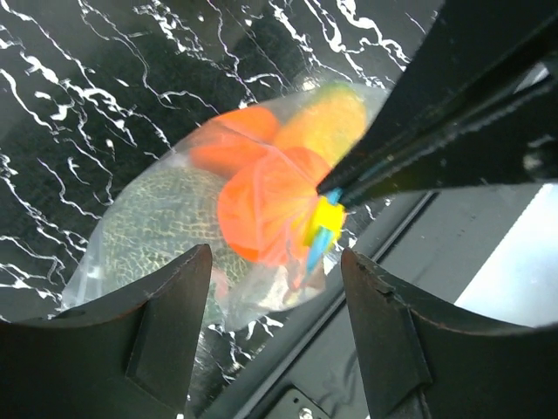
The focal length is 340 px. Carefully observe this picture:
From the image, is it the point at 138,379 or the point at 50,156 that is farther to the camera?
the point at 50,156

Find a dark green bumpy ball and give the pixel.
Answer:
(156,219)

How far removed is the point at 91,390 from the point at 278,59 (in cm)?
36.4

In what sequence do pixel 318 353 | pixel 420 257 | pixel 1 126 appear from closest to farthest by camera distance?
pixel 1 126 < pixel 318 353 < pixel 420 257

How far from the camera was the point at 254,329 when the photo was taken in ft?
1.209

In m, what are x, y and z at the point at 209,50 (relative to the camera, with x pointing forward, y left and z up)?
(0.345, 0.072, 0.166)

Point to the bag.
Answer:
(132, 262)

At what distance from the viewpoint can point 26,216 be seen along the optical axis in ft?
0.997

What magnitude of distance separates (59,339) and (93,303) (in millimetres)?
37

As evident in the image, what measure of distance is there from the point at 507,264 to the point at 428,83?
0.497 m

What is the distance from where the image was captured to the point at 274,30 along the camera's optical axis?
1.192ft

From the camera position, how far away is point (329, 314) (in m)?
0.396

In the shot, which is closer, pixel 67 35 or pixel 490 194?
pixel 67 35

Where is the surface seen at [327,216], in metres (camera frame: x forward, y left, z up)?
(0.103, -0.014, -0.001)

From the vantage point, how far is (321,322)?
39.4 centimetres

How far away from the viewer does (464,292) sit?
1.455 feet

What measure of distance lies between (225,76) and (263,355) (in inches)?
11.90

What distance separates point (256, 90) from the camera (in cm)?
36.0

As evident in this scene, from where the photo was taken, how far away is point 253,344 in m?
0.369
